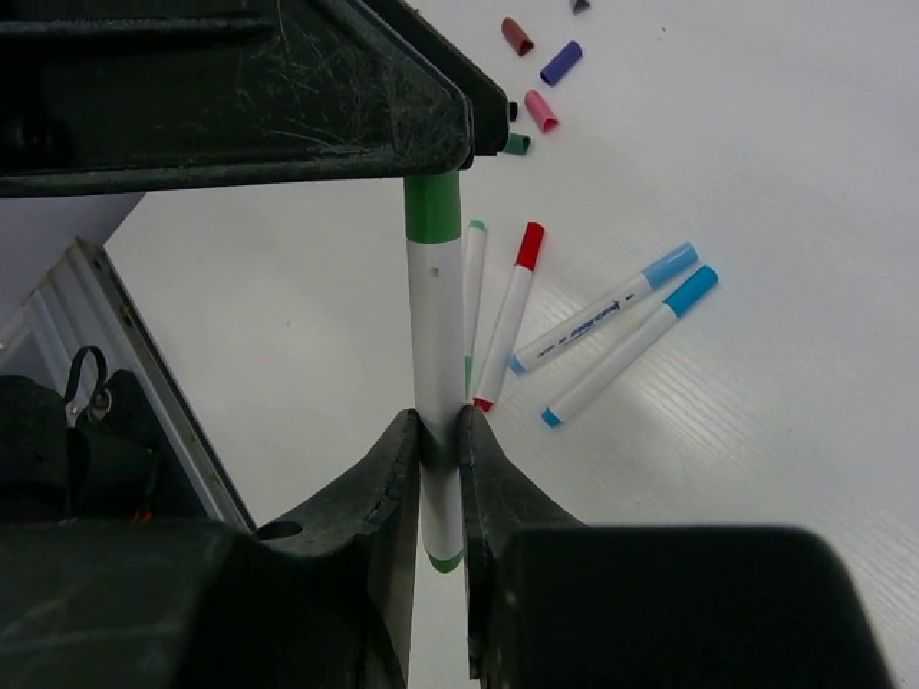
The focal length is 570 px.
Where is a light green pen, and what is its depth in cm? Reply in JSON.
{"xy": [432, 197], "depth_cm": 11.9}
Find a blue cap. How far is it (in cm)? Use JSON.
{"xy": [665, 269], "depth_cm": 31.4}
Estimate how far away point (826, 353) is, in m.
0.275
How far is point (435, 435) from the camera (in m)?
0.140
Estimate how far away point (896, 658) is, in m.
0.235
